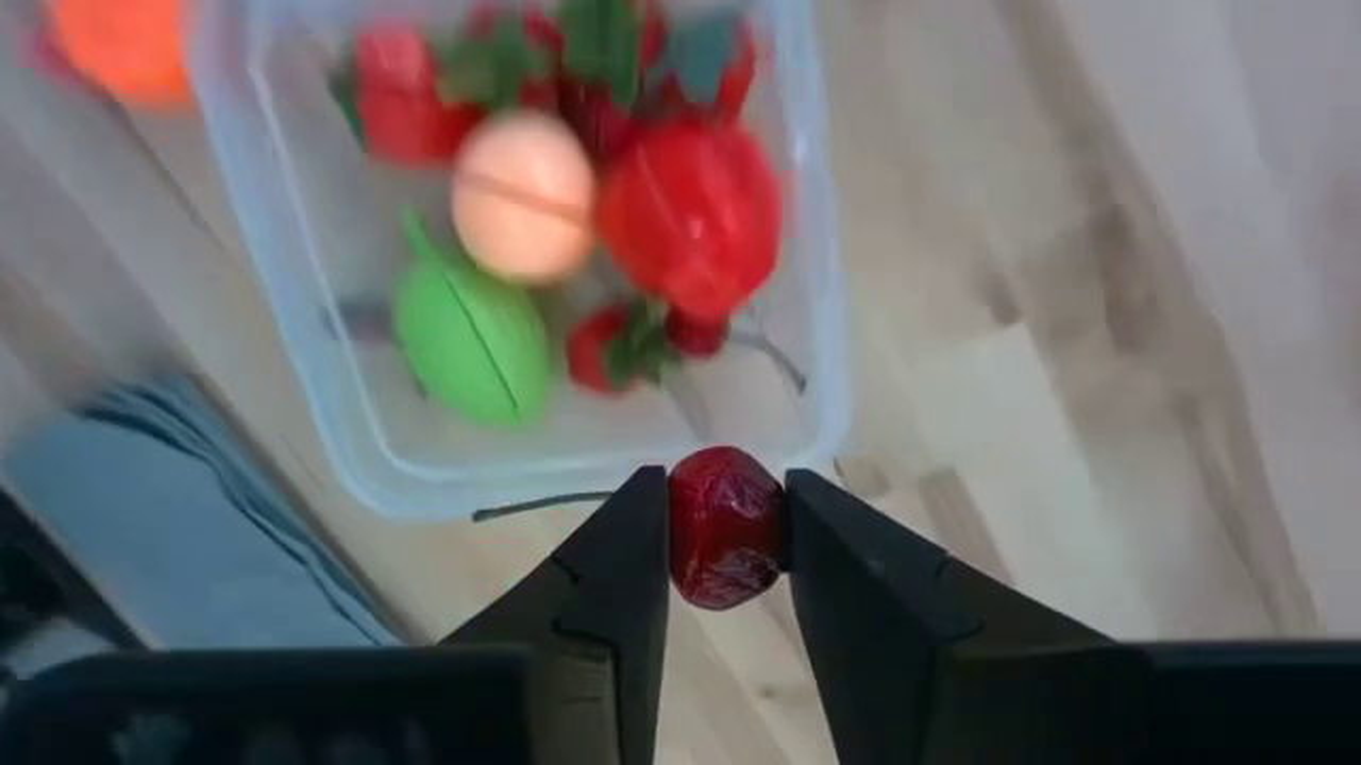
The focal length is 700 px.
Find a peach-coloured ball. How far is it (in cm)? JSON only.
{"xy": [522, 198], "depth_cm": 20.6}
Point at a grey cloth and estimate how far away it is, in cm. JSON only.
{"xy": [143, 489], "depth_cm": 30.9}
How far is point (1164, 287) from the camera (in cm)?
24.5
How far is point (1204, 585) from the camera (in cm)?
28.1
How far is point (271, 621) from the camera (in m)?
0.333
